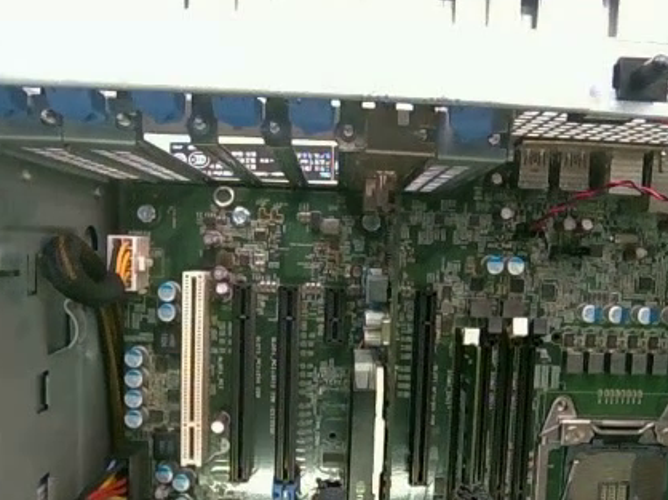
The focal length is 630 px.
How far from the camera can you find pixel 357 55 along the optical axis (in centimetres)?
13.7

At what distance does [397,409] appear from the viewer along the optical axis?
284 millimetres

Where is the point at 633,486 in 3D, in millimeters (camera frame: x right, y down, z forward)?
(143, 113, 283)

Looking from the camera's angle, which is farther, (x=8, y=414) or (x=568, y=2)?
(x=568, y=2)

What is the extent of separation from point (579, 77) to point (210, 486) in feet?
0.77

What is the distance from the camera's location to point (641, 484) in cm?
28.3

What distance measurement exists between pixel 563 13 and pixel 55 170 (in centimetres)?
23.9

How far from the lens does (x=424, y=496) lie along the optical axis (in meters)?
0.28

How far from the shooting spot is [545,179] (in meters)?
0.27

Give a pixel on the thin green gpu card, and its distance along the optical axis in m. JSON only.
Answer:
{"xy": [365, 462], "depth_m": 0.214}

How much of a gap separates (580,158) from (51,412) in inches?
9.32

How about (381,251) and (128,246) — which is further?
(381,251)

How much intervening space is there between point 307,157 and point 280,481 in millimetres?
159

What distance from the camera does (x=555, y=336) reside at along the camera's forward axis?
285 mm

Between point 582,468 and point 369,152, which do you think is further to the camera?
point 582,468

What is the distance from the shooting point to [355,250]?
0.29 metres

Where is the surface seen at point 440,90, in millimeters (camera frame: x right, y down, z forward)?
(23, -34, 137)

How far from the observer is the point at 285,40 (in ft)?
0.45
